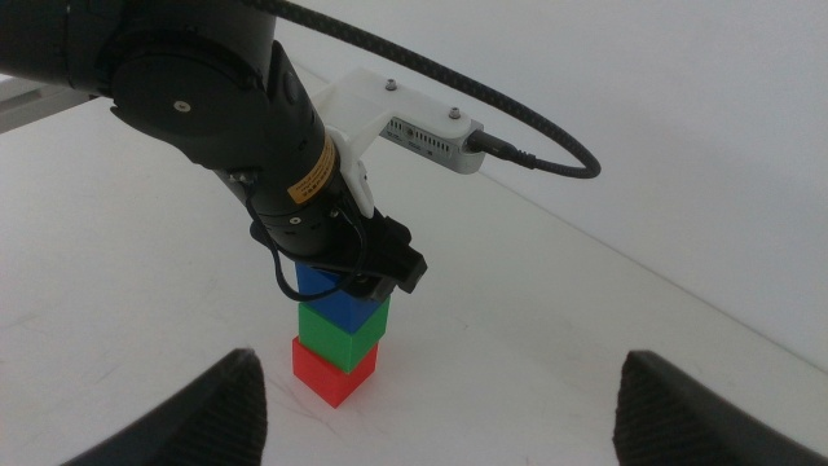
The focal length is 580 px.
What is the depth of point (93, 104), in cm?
73.3
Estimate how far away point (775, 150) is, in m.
0.517
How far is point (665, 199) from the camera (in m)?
0.607
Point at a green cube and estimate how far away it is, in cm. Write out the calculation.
Location: (340, 347)
Edges: (299, 339), (382, 335)
Span in pixels = sqrt((382 - 299)^2 + (339 - 335)^2) = 83 px
Real span: about 6.4 cm
Depth = focal length * real span / span in pixels = 580 * 6.4 / 83 = 44.7 cm
